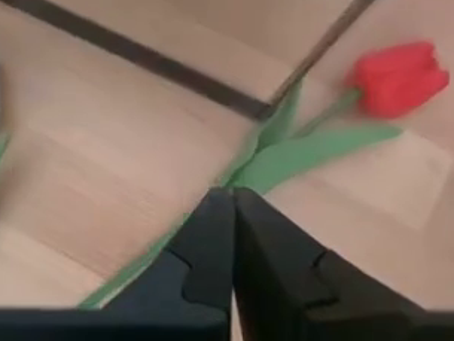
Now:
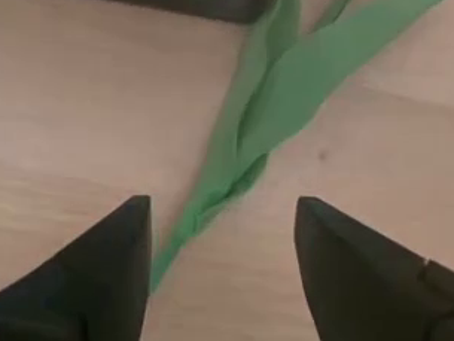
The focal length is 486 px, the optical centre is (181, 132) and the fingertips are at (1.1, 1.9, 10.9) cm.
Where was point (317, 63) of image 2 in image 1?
[288, 157]
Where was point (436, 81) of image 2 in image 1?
[369, 189]
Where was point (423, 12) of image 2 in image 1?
[363, 145]
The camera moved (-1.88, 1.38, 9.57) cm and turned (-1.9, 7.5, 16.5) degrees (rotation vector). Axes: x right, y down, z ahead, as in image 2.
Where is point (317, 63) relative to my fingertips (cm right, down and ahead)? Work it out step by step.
In image 1: (288, 157)
Lens distortion: small
Corrected for the turn = (288, 157) rotated by (1.9, -7.5, -16.5) degrees = (224, 119)
Disparity in x = 224 − 317 = -93 px
Pixels from centre = 224 − 181 = 43 px
Depth = (focal length × move right − pixels from centre × move ahead) ÷ disparity = (486 × (-1.88) − 43 × 9.57) ÷ (-93) = (-913.68 − 411.51) ÷ (-93) = -1325.19 ÷ (-93) = 14.2 cm
Right of the camera = (x − centre x) × depth ÷ focal length = (317 − 181) × 14.2 ÷ 486 = 4.0 cm
Down from the camera = (y − centre y) × depth ÷ focal length = (63 − 132) × 14.2 ÷ 486 = -2.0 cm
From the fingertips = (right, down, depth) − fingertips = (4.0, -2.0, 14.2) − (1.1, 1.9, 10.9) = (2.9, -3.9, 3.3) cm
Between the fingers? no
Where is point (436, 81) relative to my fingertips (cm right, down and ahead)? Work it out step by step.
In image 1: (369, 189)
Lens distortion: small
Corrected for the turn = (369, 189) rotated by (1.9, -7.5, -16.5) degrees = (305, 126)
Disparity in x = 305 − 436 = -131 px
Pixels from centre = 305 − 181 = 124 px
Depth = (focal length × move right − pixels from centre × move ahead) ÷ disparity = (486 × (-1.88) − 124 × 9.57) ÷ (-131) = (-913.68 − 1186.68) ÷ (-131) = -2100.36 ÷ (-131) = 16.0 cm
Right of the camera = (x − centre x) × depth ÷ focal length = (436 − 181) × 16.0 ÷ 486 = 8.4 cm
Down from the camera = (y − centre y) × depth ÷ focal length = (81 − 132) × 16.0 ÷ 486 = -1.7 cm
From the fingertips = (right, down, depth) − fingertips = (8.4, -1.7, 16.0) − (1.1, 1.9, 10.9) = (7.3, -3.6, 5.1) cm
Between the fingers? no
